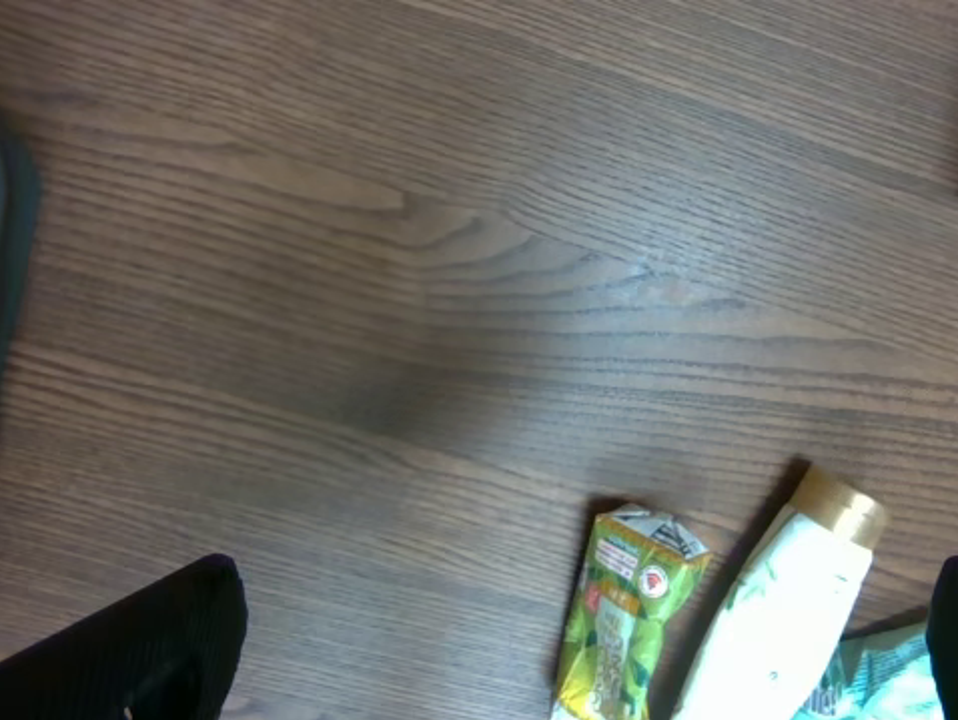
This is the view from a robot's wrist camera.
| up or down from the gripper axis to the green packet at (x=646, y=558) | down |
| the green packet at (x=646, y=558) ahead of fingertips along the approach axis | 16.8 cm |
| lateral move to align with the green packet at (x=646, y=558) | right by 3.4 cm |
